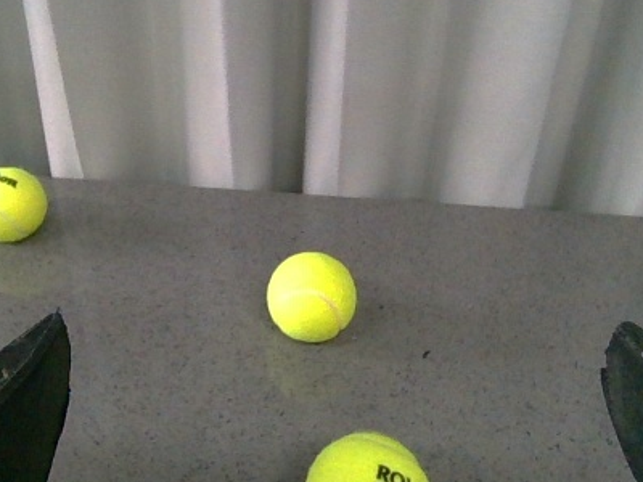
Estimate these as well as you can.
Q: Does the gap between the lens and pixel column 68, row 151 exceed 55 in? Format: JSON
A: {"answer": false}
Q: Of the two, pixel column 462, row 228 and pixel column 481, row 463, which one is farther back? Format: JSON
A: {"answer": "pixel column 462, row 228"}
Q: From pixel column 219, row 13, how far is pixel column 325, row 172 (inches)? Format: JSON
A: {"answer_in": 8.0}
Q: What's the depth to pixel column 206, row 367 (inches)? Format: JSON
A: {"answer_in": 18.7}
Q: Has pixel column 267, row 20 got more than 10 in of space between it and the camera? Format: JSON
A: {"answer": true}
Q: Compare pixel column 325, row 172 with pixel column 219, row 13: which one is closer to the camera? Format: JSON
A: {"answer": "pixel column 219, row 13"}
